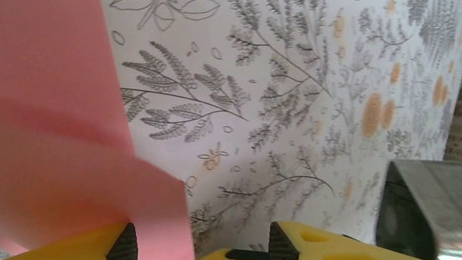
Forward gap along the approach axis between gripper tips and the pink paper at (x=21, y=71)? 1.8 centimeters
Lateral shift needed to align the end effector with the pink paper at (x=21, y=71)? left 5.1 centimeters
